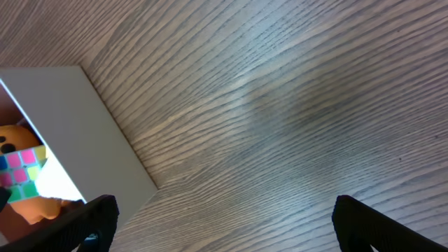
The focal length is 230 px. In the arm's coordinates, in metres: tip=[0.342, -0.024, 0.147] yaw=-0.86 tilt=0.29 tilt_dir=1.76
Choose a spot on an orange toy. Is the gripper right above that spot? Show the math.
Orange toy: pixel (39, 207)
Spot straight below the gripper: (260, 118)
Gap right in the picture: about -0.273 m
Gap up in the picture: about -0.128 m
Picture right, in the arm's axes = (cos(yaw), sin(yaw)) = (cos(-0.86), sin(-0.86)) = (0.652, -0.758)
Picture up, in the arm's axes = (-sin(yaw), cos(yaw)) = (0.758, 0.652)
Move = gap right * picture right + gap up * picture up = -0.273 * (0.652, -0.758) + (-0.128) * (0.758, 0.652) = (-0.275, 0.123) m
Goal = tip + move = (0.342, -0.024) + (-0.275, 0.123) = (0.067, 0.099) m
Length of the move = sqrt((-0.275)^2 + 0.123^2) = 0.301 m
Lined up (within 0.02 m)? 0.301 >= 0.02, so no
